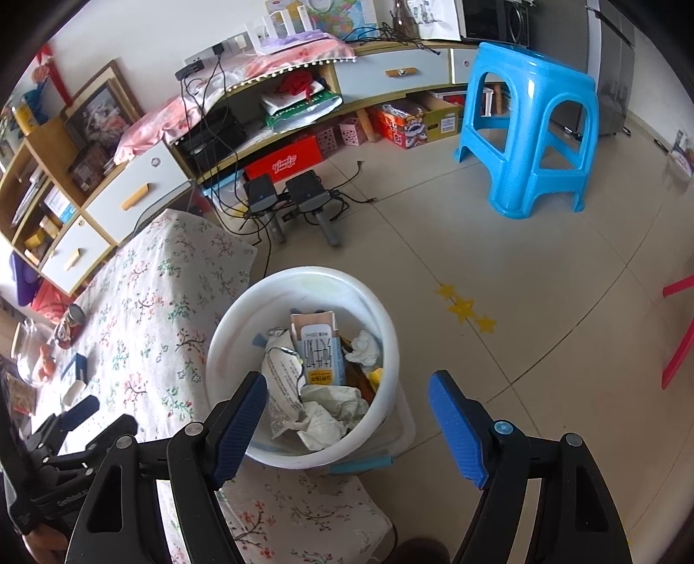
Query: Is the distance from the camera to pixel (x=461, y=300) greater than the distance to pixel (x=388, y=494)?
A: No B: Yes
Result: B
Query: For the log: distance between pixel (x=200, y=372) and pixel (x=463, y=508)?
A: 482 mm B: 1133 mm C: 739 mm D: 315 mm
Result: A
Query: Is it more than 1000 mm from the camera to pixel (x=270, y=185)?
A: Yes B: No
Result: B
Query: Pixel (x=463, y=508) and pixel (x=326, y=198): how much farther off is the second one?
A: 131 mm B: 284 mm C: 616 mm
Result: B
